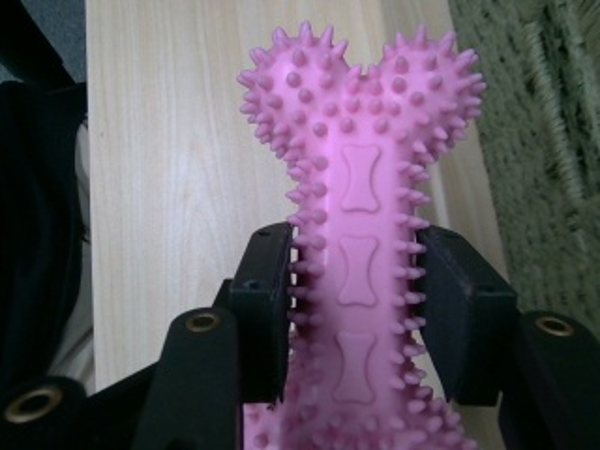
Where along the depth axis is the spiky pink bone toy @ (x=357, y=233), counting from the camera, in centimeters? The depth is 7.9 cm.
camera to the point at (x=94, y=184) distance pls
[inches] It's about 10.3 in away.
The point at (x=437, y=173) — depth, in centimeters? That's 23.7 cm.
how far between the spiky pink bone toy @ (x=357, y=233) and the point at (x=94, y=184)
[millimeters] It's about 231 mm.
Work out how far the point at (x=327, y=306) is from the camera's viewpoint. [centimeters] I'd estimate 7.8 cm.
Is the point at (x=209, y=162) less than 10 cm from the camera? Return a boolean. false
